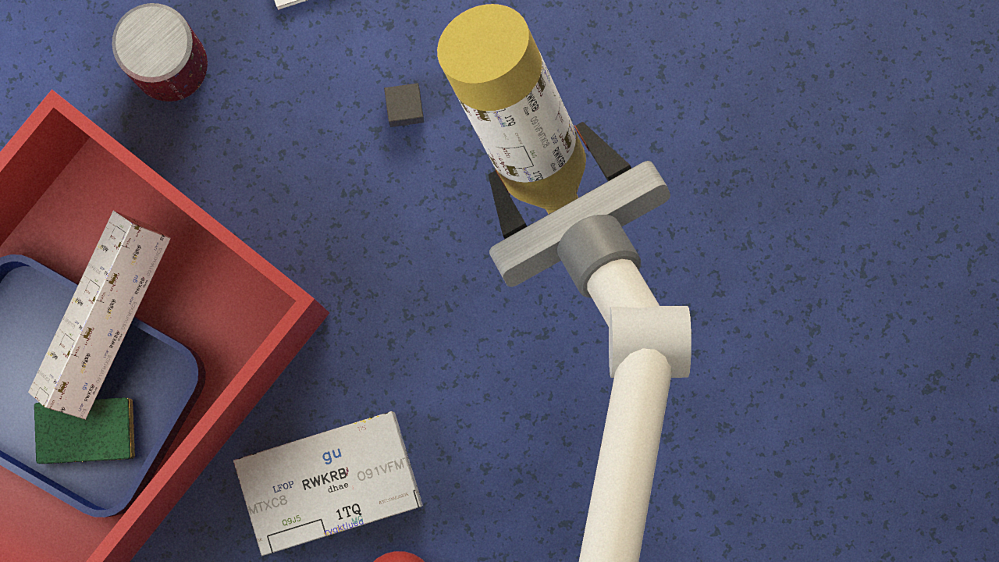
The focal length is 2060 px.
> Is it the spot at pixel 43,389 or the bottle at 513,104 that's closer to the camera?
the bottle at 513,104
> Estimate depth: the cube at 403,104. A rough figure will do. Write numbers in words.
one hundred ninety-seven centimetres
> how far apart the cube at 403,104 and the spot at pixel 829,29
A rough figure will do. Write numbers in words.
forty-two centimetres
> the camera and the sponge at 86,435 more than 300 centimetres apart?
no
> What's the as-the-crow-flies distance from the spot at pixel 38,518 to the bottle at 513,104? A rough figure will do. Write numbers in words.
sixty-six centimetres
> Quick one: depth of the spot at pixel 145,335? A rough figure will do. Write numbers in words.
one hundred ninety-eight centimetres
